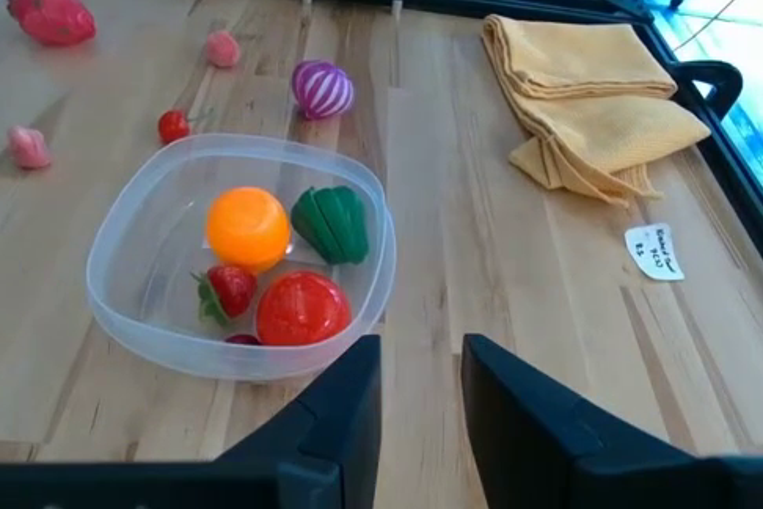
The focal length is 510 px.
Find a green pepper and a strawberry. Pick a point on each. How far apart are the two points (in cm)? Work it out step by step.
Green pepper: pixel (327, 212), depth ≈ 33.2 cm
Strawberry: pixel (225, 289), depth ≈ 30.3 cm
Difference across the image ≈ 7.6 cm
Depth difference = 33.2 - 30.3 = 2.9 cm
Straight-line distance = √(difference across the image² + depth difference²) = √(7.6² + 2.9²) = 8.1 cm
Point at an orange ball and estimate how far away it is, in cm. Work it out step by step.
Position in the image: (247, 219)
Edge pixels: (210, 214), (287, 240)
Apparent span = √((287 - 210)² + (240 - 214)²) = 81 px
Real span ≈ 4.9 cm
Distance from the camera = focal length · real span / apparent span = 510 · 4.9 / 81 = 30.9 cm
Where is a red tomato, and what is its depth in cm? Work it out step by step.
Position in the image: (302, 316)
Edge pixels: (258, 307), (349, 307)
Apparent span = 349 - 258 = 91 px
Real span ≈ 5.1 cm
Distance from the camera = focal length · real span / apparent span = 510 · 5.1 / 91 = 28.6 cm
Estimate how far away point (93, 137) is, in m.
0.40
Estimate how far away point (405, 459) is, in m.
0.28
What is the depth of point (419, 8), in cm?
61.5
